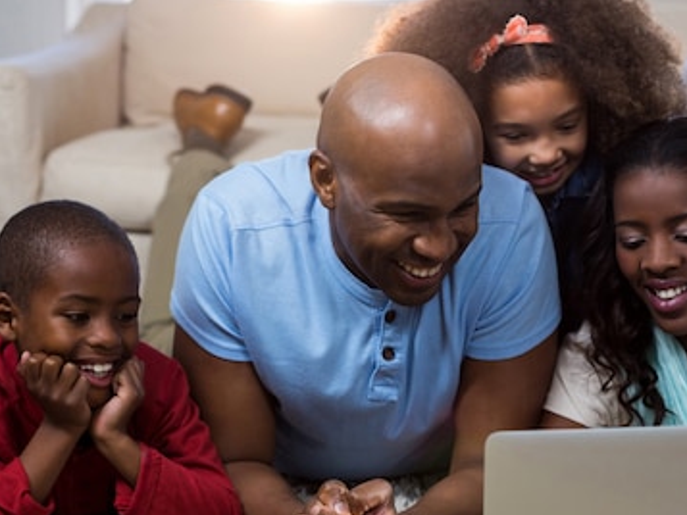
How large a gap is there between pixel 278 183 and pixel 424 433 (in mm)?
363

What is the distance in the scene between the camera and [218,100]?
307 centimetres

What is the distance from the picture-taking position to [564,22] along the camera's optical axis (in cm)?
206

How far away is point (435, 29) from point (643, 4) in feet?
1.12

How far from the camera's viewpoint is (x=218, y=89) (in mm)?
3099

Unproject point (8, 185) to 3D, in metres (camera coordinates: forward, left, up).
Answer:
(3.03, 0.68, 0.15)

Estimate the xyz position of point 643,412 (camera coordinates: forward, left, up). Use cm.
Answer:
(186, -38, -19)

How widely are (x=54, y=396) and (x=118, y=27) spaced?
221 cm

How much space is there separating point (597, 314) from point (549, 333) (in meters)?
0.11

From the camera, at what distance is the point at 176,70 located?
11.8ft

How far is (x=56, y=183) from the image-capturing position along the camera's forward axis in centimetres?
303

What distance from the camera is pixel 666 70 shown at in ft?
6.95

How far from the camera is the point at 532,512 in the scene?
1.30m

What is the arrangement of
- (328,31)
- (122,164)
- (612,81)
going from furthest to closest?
1. (328,31)
2. (122,164)
3. (612,81)

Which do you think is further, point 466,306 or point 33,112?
point 33,112

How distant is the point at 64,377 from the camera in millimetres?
1617

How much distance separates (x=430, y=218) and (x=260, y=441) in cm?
46

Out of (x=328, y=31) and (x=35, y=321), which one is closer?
(x=35, y=321)

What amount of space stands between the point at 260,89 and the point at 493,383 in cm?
192

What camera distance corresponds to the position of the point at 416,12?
6.99 ft

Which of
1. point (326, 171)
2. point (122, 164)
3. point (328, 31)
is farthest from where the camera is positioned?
point (328, 31)

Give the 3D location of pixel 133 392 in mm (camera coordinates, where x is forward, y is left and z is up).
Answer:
(1668, 234, -151)

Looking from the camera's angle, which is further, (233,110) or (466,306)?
(233,110)
